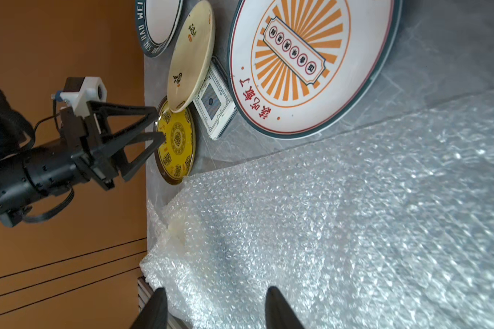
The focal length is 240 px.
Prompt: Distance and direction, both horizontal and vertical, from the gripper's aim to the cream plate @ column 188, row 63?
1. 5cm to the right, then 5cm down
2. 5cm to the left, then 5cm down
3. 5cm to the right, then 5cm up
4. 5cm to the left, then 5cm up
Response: 4.

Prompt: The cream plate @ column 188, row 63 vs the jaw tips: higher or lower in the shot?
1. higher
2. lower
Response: 1.

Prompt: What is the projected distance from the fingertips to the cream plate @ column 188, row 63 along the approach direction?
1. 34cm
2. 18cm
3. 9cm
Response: 1.

